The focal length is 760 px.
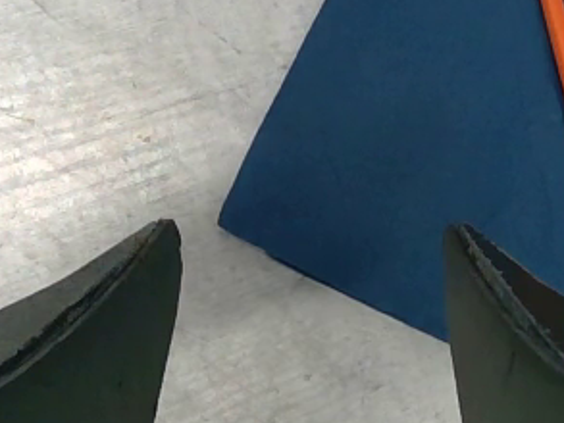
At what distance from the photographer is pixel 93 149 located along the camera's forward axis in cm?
23.4

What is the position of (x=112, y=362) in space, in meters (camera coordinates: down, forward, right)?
(0.021, 0.109, -0.023)

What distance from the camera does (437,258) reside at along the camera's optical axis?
25.2 centimetres

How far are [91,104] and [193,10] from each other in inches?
1.70

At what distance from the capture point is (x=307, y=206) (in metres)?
0.244

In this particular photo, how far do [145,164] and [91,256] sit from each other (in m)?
0.032

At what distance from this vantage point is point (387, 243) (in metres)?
0.249

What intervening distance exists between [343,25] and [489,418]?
16.6cm

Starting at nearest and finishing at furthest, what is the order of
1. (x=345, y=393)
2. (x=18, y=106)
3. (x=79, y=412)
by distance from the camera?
(x=79, y=412), (x=18, y=106), (x=345, y=393)

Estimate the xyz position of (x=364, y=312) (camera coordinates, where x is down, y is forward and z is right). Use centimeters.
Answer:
(3.3, 25.0, 2.7)

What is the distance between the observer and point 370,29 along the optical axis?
24.7 centimetres

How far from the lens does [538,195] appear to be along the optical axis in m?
0.258

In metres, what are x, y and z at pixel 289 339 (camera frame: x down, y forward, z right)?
(0.040, 0.246, 0.003)

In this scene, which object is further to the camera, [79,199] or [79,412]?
[79,199]

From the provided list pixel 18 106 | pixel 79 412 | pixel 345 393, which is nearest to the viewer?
pixel 79 412

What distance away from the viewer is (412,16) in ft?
0.819

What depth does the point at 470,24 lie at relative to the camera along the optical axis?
0.831 ft

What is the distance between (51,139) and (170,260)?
10.6 centimetres

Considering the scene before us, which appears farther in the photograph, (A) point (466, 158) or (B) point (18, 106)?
(A) point (466, 158)

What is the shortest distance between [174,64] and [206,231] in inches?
2.10

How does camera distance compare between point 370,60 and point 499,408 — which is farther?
point 370,60

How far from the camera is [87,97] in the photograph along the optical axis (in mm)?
233

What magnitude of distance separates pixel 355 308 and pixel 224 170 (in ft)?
0.203
